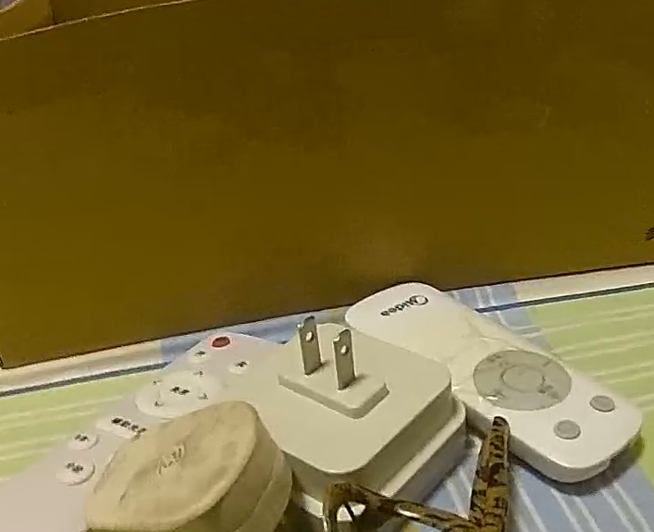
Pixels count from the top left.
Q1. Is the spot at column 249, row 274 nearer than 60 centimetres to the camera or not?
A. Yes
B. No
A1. A

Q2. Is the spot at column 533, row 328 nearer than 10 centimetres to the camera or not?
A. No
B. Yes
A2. A

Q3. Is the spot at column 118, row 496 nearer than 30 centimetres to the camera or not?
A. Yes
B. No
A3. A

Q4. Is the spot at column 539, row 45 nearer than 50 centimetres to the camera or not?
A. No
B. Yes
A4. B

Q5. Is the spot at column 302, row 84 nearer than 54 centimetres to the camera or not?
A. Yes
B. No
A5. A

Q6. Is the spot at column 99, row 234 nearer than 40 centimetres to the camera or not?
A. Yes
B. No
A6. A

